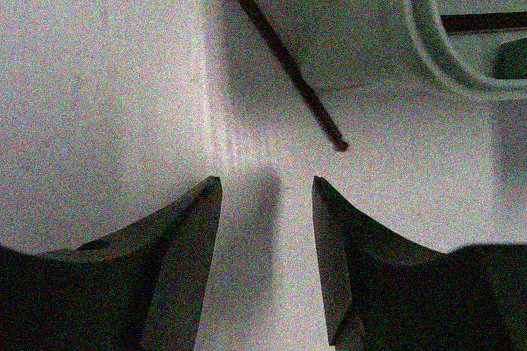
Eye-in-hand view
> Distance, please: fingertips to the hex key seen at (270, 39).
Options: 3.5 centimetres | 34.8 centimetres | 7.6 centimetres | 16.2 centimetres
7.6 centimetres
